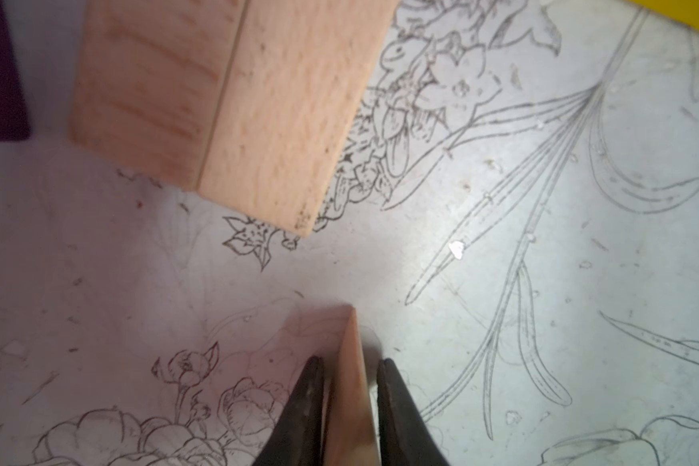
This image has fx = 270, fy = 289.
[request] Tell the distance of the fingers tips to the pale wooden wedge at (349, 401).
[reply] 1.9 cm
